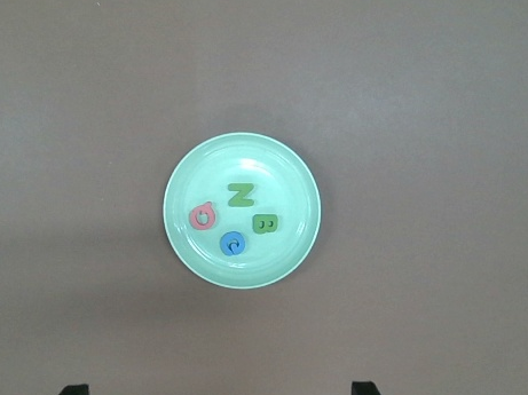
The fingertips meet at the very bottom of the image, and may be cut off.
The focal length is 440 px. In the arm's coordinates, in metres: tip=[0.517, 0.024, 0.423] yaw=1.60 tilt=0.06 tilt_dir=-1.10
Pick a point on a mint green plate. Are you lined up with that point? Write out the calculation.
Mint green plate: pixel (241, 199)
Going straight down, the gripper lands at: (255, 229)
Gap right in the image ≈ -0.018 m
Gap up in the image ≈ 0.040 m
Image right, in the arm's axes = (cos(yaw), sin(yaw)) = (cos(1.60), sin(1.60)) = (-0.029, 1.000)
Image up, in the arm's axes = (-sin(yaw), cos(yaw)) = (-1.000, -0.029)
Move = gap right × image right + gap up × image up = -0.018 × (-0.029, 1.000) + 0.040 × (-1.000, -0.029) = (-0.039, -0.019) m
Goal = tip + move = (0.517, 0.024) + (-0.039, -0.019) = (0.478, 0.005) m
Length of the move = √((-0.039)² + (-0.019)²) = 0.043 m
Lined up (within 0.02 m)? 0.043 ≥ 0.02, so no
